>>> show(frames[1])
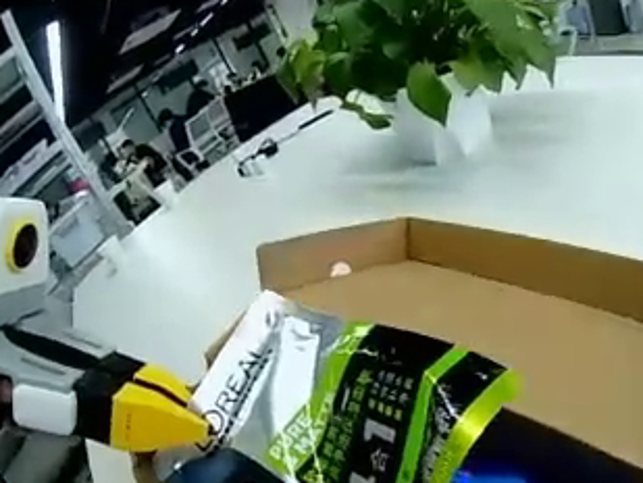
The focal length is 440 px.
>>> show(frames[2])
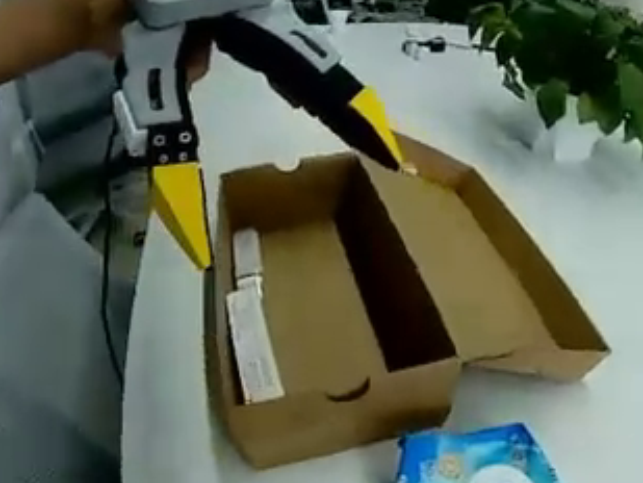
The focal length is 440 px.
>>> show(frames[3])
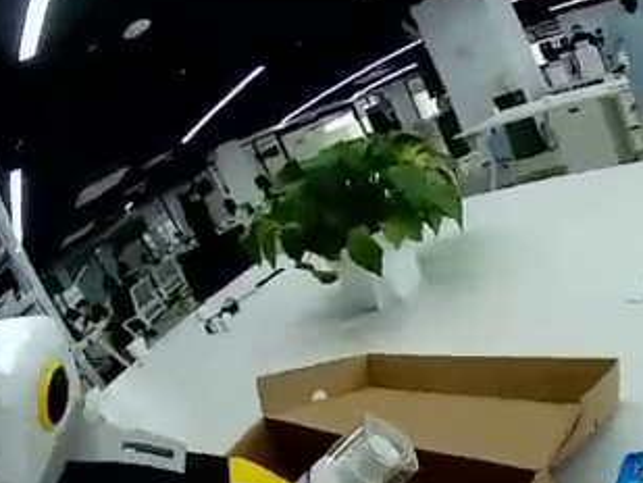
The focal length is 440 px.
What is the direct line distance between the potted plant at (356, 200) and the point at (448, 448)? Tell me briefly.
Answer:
462 mm or so.
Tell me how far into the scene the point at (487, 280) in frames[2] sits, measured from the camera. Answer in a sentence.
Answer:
It's roughly 380 mm from the lens.
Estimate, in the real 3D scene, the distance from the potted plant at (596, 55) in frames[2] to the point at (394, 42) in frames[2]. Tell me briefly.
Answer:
Somewhere around 892 mm.
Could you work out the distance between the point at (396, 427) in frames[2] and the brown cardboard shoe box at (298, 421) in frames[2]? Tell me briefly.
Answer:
Just about 80 mm.
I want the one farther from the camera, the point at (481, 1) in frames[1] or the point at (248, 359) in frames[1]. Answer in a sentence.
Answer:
The point at (481, 1) in frames[1] is further away.
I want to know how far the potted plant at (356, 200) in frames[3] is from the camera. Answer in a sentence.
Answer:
That's 663 mm.
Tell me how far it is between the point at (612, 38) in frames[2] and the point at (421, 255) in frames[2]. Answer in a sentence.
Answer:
I get 454 mm.
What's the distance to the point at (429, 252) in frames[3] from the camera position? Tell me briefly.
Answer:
Estimated at 892 mm.
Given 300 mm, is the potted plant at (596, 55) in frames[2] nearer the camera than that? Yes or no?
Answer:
no
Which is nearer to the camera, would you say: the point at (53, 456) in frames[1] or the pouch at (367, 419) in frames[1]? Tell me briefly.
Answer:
Going with the pouch at (367, 419) in frames[1].
